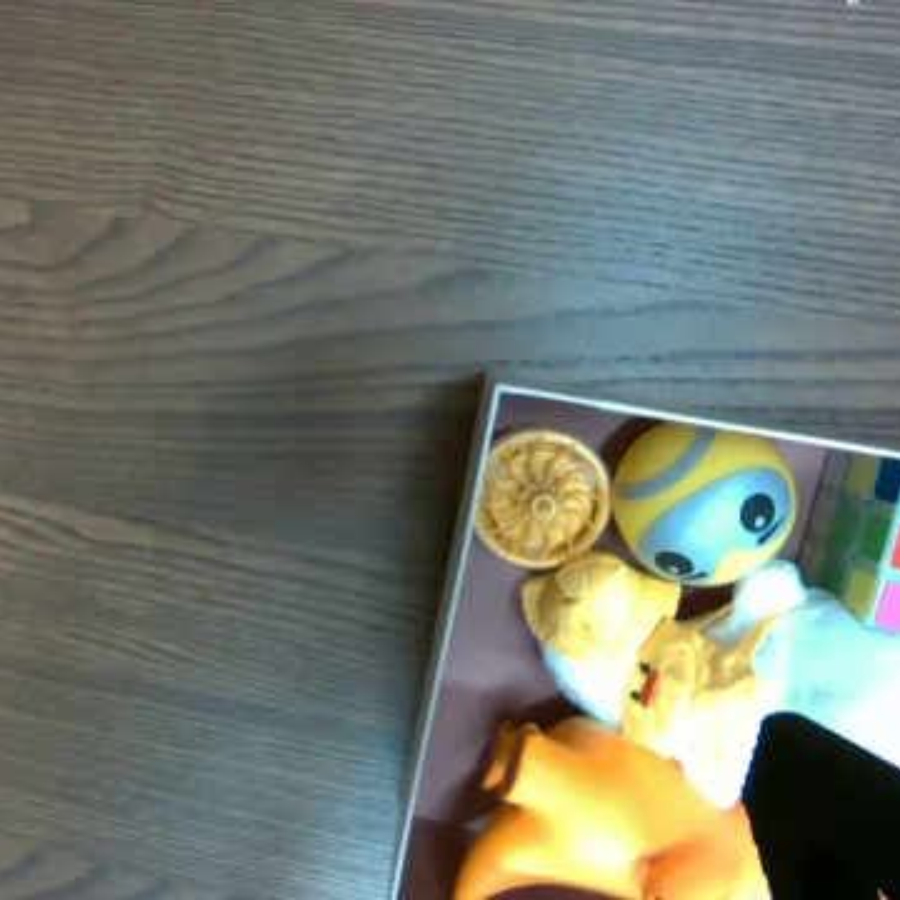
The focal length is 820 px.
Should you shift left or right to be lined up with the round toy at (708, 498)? right
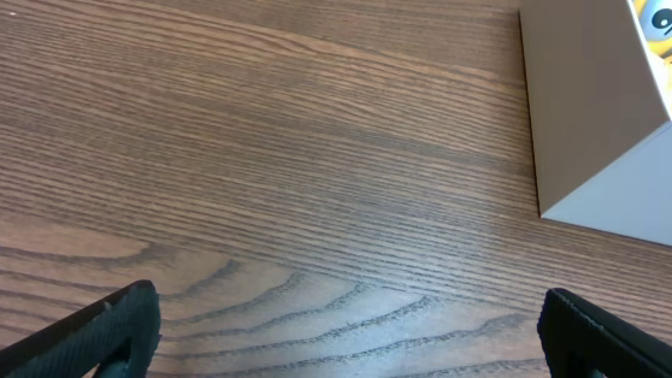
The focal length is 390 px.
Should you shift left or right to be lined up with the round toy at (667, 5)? right
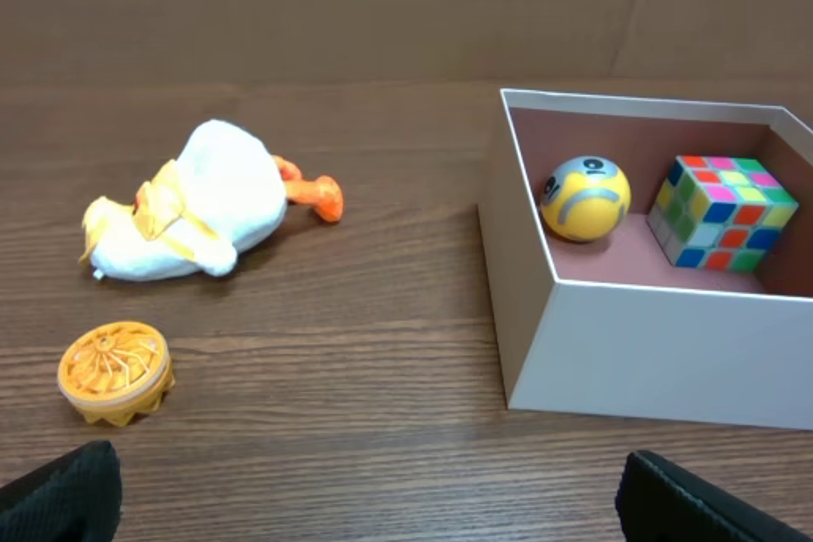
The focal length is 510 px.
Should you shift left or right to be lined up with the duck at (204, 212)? left
